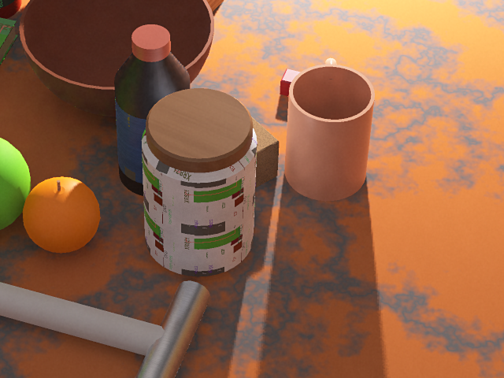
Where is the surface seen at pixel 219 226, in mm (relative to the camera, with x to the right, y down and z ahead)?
(-25, 29, 1183)

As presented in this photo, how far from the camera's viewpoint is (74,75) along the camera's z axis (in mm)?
1381

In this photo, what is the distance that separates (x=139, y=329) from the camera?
45.56 inches

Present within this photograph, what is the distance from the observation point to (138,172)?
1.269 m

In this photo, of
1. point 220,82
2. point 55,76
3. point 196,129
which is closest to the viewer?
point 196,129

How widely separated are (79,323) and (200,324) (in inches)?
3.74

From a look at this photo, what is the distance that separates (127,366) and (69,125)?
0.885ft

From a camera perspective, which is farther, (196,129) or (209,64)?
(209,64)

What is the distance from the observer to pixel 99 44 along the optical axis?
1.408 m

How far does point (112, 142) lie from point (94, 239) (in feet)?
0.375

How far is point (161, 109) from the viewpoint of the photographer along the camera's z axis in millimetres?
1169

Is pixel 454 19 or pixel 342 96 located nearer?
pixel 342 96

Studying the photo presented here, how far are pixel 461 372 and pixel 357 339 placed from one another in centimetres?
8.3

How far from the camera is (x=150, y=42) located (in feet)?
3.926

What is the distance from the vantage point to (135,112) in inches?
48.09

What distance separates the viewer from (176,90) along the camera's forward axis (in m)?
1.218

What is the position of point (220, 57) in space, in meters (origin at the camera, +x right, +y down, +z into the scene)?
(-0.029, -0.120, 1.413)
